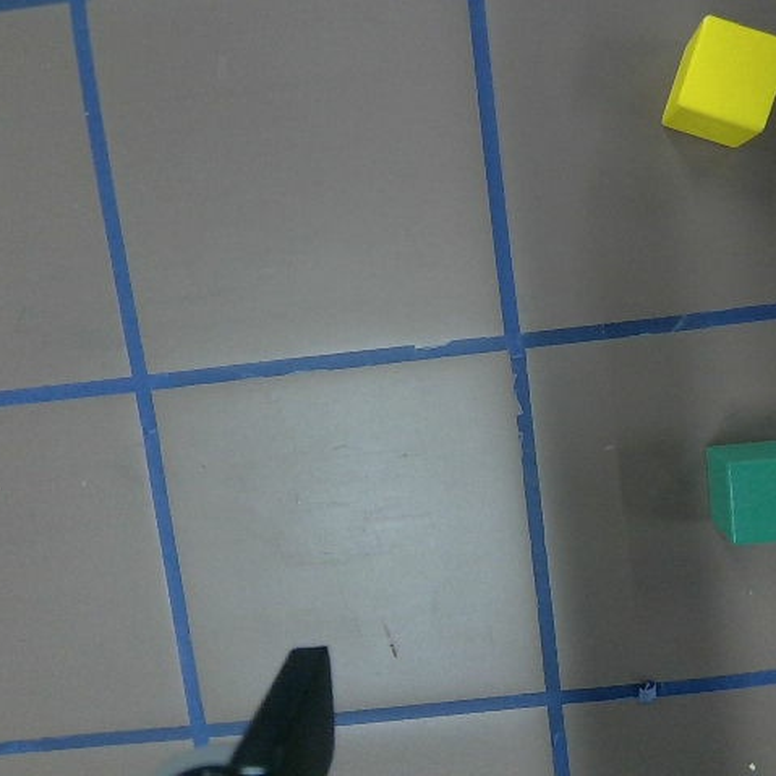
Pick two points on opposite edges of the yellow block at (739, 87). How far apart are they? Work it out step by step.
Actual size ~ 5.3 cm
Edge pixels: (679, 67), (772, 98)
Size in the image = sqrt((772 - 679)**2 + (98 - 67)**2) = 98 px
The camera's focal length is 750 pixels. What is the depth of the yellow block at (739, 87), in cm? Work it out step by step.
Distance = focal length * actual size / size in the image = 750 * 5.3 / 98 = 40.6 cm
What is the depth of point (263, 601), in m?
0.491
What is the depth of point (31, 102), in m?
0.453
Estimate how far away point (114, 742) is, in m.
0.505
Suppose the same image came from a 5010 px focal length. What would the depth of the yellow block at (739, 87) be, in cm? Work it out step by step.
Distance = focal length * actual size / size in the image = 5010 * 5.3 / 98 = 270.9 cm
